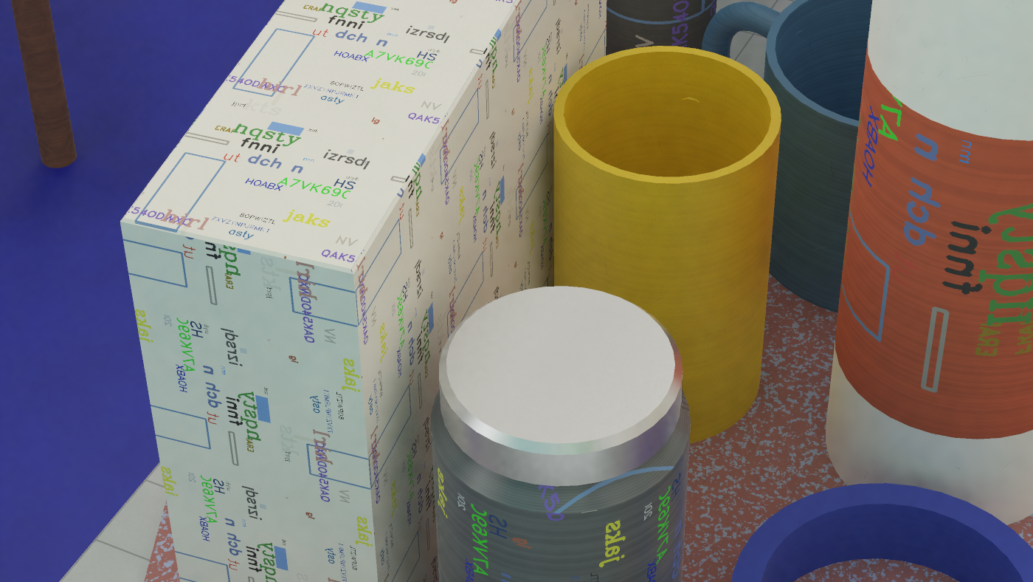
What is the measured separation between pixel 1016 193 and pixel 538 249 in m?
0.159

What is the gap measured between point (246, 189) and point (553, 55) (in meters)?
0.139

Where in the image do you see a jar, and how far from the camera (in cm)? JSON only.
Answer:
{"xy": [560, 442], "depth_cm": 55.7}

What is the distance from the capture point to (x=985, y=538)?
65.8 cm

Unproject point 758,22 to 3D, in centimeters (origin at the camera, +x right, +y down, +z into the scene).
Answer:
(8.3, -9.1, 77.7)

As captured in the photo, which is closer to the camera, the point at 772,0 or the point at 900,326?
the point at 900,326

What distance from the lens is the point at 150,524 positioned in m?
0.700

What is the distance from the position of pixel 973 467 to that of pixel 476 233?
0.167 metres

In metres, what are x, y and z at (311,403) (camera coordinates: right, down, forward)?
(-0.052, 0.028, 0.575)

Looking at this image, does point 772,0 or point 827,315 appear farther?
point 772,0

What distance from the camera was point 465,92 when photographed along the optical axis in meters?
0.594

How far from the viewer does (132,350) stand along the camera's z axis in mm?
1649

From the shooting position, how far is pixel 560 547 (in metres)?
0.575

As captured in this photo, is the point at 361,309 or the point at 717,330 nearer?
the point at 361,309

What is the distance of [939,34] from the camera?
1.910 ft

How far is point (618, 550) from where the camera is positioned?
0.581 m

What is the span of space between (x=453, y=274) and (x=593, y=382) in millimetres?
65

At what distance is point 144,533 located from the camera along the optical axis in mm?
697
